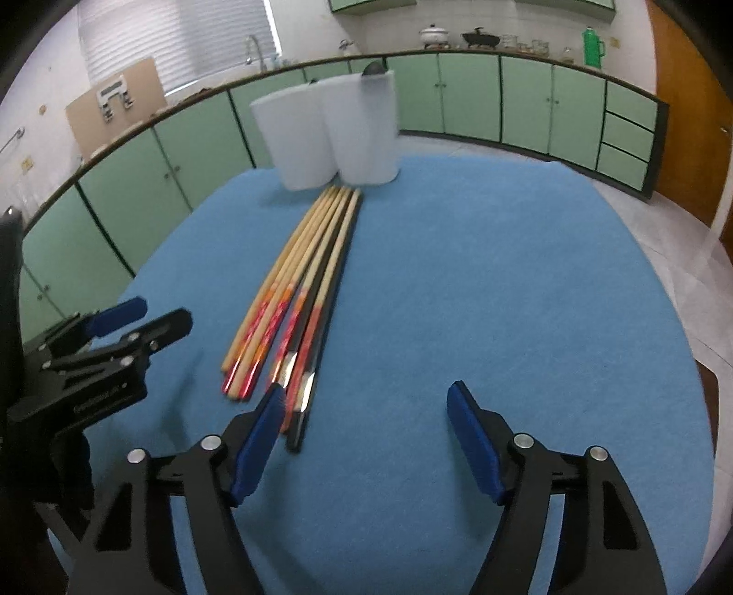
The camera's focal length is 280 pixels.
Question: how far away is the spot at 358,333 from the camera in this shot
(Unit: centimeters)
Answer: Maybe 15.6cm.

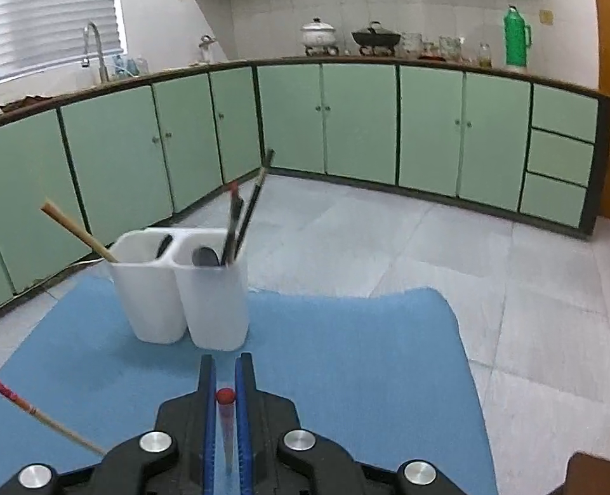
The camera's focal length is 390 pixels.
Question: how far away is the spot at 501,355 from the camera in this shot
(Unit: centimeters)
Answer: Maybe 109.8cm.

